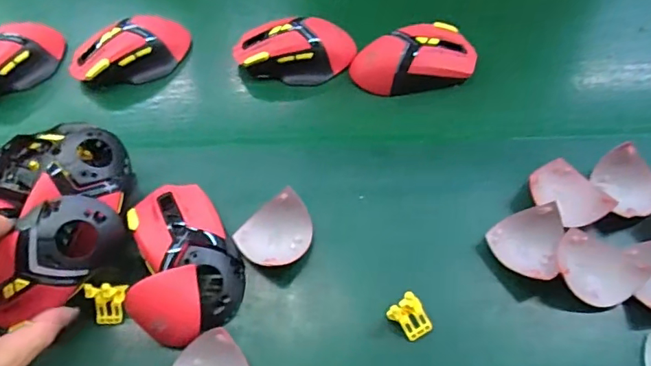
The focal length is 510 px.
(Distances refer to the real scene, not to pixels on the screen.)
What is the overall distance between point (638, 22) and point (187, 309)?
56.7 cm

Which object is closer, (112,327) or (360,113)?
(112,327)

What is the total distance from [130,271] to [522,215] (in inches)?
12.21

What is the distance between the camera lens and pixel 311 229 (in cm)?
40.7

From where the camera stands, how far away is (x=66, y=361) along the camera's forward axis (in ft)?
1.214

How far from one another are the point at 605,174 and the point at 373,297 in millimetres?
228

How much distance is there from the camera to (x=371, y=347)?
36.6cm

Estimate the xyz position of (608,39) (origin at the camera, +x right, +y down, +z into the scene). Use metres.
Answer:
(0.310, -0.158, 0.560)

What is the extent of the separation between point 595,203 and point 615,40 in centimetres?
24.7

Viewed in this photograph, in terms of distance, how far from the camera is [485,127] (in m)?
0.481

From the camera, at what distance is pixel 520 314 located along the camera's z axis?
382mm

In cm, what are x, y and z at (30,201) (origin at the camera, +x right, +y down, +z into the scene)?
(-21.2, 1.4, 36.7)

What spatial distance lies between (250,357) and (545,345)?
21.3 centimetres

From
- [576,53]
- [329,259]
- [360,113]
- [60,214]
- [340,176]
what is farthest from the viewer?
[576,53]

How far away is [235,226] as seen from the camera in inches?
16.25

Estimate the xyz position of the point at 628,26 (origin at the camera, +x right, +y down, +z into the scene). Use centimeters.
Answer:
(33.9, -17.6, 57.2)

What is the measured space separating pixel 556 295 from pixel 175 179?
32.0 centimetres

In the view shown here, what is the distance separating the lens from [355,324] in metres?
0.375

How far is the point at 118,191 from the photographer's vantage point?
15.54 inches

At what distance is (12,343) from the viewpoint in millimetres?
317

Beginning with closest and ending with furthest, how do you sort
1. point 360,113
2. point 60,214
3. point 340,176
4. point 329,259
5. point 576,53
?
point 60,214 → point 329,259 → point 340,176 → point 360,113 → point 576,53

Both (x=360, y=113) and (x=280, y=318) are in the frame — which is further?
(x=360, y=113)

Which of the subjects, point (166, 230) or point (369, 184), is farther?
point (369, 184)
